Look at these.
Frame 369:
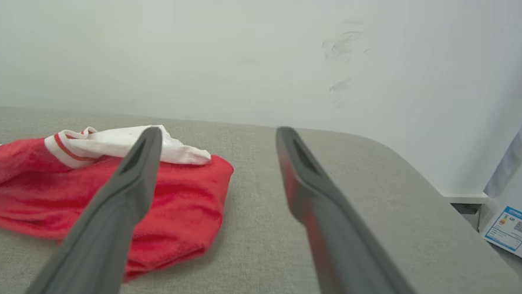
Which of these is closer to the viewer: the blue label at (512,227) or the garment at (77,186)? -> the garment
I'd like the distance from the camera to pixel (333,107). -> 72.6 cm
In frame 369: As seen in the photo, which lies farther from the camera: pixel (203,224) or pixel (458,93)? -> pixel (458,93)
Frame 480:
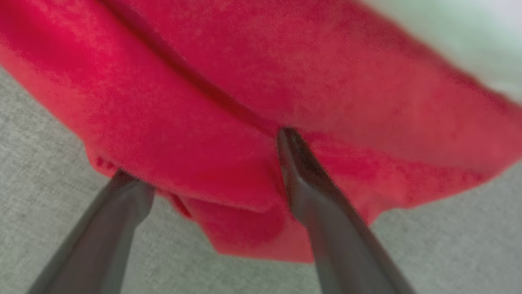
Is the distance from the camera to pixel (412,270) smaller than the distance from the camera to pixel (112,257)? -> no
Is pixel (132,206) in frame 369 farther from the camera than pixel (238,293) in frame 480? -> no
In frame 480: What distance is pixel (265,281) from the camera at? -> 13.1 cm
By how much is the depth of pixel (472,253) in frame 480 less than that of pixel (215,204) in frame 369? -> 7.9 cm
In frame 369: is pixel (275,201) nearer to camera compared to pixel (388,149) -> yes
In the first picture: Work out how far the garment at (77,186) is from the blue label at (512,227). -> 100.5 cm
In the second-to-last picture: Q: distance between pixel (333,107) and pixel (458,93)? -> 31.5 cm
